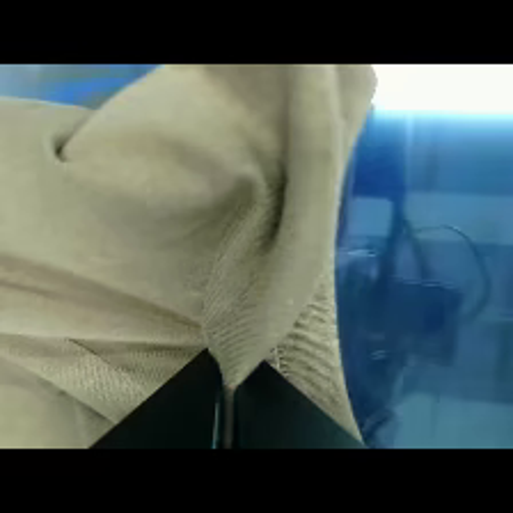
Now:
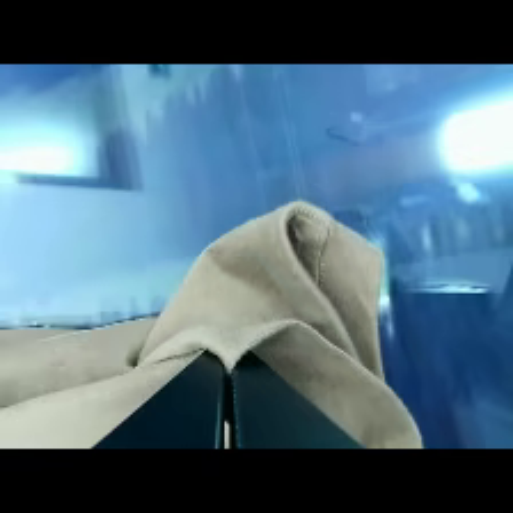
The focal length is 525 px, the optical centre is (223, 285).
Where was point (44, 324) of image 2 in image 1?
out of view
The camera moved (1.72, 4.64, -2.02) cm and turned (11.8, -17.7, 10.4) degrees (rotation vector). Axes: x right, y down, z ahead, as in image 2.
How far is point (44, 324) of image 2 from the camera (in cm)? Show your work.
Same point in image 1: out of view, so can't triangulate
Depth by eye ~ 31.2 cm
